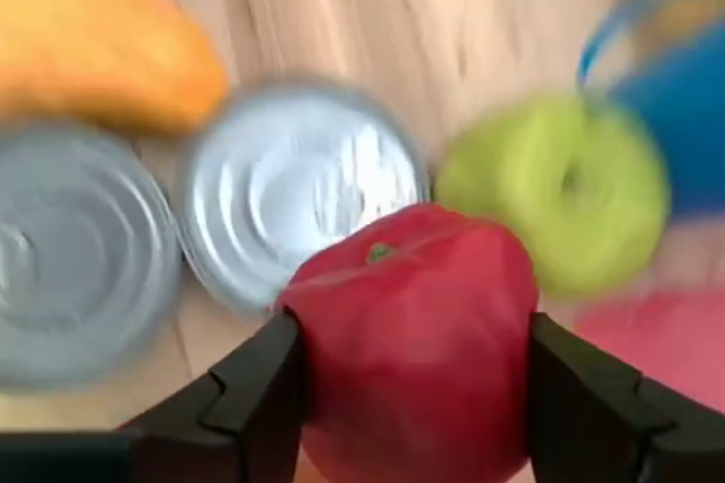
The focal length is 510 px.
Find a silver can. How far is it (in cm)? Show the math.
Position in the image: (303, 165)
Edges: (184, 249), (384, 113)
Size in the image = √((384 - 184)² + (249 - 113)²) = 242 px
True size ≈ 8.6 cm
Distance = focal length · true size / size in the image = 510 · 8.6 / 242 = 18.1 cm
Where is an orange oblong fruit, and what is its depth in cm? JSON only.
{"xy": [29, 38], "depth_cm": 15.9}
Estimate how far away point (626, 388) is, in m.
0.071
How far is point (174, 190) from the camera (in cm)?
17.3
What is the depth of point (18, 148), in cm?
16.8
